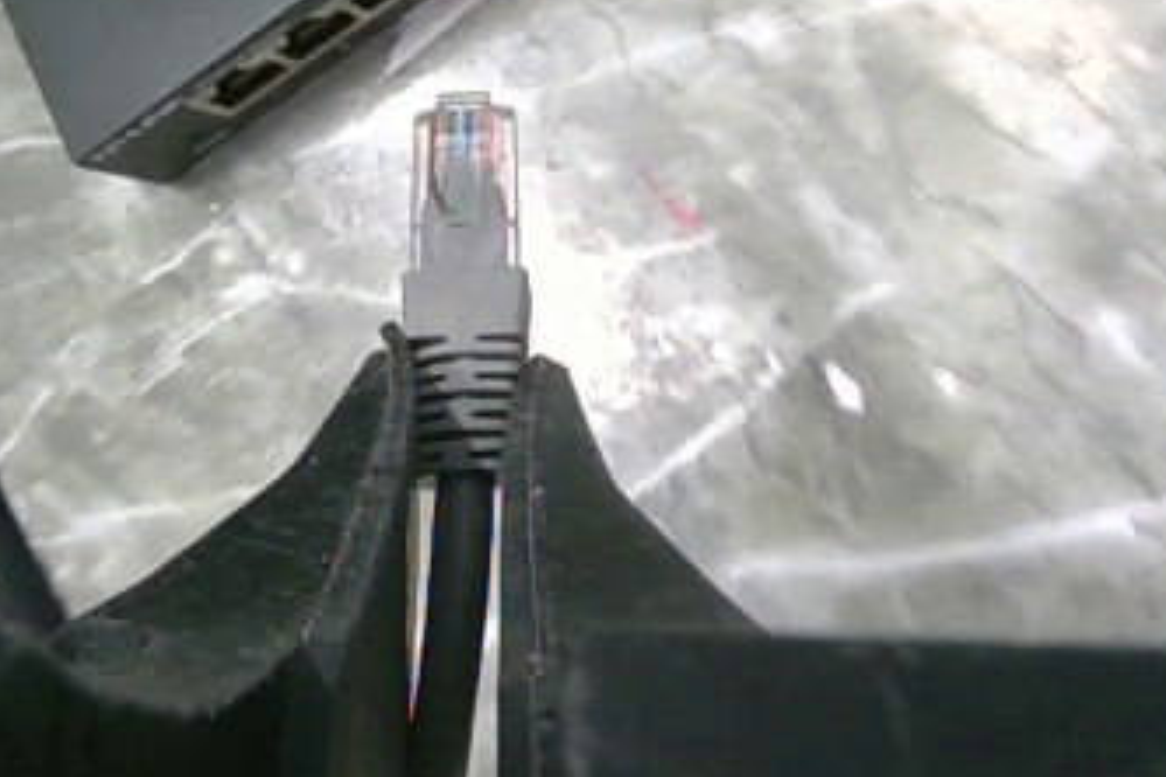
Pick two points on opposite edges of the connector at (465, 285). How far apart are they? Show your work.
Physical size ≈ 1.3 cm
Opposite edges: (404, 285), (526, 285)
Apparent size = 526 − 404 = 122 px
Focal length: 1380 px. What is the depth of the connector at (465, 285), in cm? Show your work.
Distance from the camera = focal length × physical size / apparent size = 1380 × 1.3 / 122 = 14.7 cm
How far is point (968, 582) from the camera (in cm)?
19.2
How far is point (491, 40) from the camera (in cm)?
22.5
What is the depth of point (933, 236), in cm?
19.8
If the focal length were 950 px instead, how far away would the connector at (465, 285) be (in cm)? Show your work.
Distance from the camera = focal length × physical size / apparent size = 950 × 1.3 / 122 = 10.1 cm
